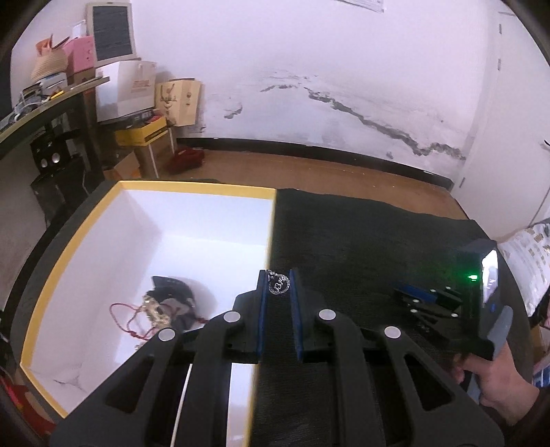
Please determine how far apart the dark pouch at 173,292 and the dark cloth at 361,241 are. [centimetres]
30.4 cm
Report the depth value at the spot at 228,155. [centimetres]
149.6 cm
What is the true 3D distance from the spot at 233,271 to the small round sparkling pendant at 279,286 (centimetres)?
17.0 cm
